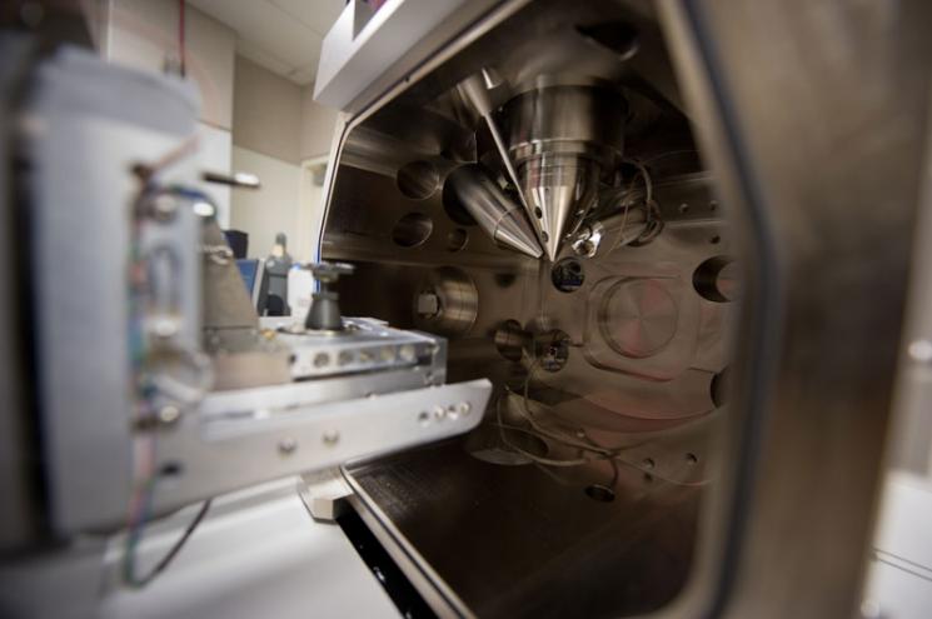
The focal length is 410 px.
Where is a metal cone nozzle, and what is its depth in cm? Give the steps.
Position in the image: (563, 153)
Edges: (547, 256), (576, 85)
Size in pixels = √((576 − 547)² + (256 − 85)²) = 173 px
True size ≈ 16.1 cm
Distance = focal length × true size / size in pixels = 410 × 16.1 / 173 = 38.2 cm
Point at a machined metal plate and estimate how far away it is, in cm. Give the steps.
Position in the image: (359, 349)
Edges: (275, 339), (444, 350)
Size in pixels = √((444 − 275)² + (350 − 339)²) = 169 px
True size ≈ 11.3 cm
Distance = focal length × true size / size in pixels = 410 × 11.3 / 169 = 27.4 cm
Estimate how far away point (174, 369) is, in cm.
20.5
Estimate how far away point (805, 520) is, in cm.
19.1
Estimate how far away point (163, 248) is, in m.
0.197
